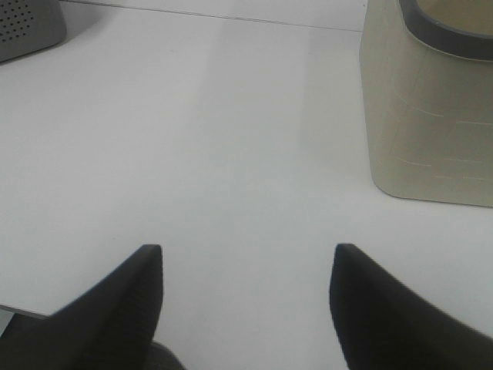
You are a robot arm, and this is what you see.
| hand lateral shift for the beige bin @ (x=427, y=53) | right 14.4 cm |
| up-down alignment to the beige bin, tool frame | up 5.0 cm |
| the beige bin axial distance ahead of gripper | 21.0 cm |
